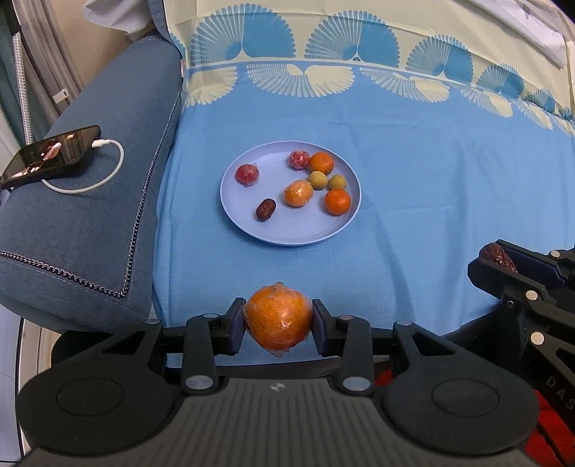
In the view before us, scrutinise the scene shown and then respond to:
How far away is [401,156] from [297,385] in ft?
1.546

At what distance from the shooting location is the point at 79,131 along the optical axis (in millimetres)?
244

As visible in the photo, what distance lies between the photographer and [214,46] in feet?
1.692

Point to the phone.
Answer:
(50, 154)

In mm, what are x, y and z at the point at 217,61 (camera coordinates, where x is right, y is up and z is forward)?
(-156, 444, 546)

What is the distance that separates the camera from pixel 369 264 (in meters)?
0.327

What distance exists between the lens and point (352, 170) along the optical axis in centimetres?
38.1

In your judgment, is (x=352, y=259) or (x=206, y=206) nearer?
(x=352, y=259)

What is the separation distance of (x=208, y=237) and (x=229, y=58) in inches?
19.38

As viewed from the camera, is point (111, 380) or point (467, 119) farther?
point (467, 119)

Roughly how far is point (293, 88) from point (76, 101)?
18.41 inches

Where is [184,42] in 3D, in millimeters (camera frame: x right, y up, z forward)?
(-235, 487, 494)

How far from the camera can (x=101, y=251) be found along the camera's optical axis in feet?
0.777

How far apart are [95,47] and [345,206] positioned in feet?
3.295

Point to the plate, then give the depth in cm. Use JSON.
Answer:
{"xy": [251, 230], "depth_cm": 35.2}

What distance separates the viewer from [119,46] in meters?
0.612

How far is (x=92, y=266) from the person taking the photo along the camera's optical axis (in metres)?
0.219

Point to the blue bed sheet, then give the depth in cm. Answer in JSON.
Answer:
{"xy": [431, 179], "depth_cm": 40.2}

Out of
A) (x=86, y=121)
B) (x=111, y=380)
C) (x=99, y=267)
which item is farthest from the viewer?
(x=86, y=121)

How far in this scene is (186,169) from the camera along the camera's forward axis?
1.368 ft
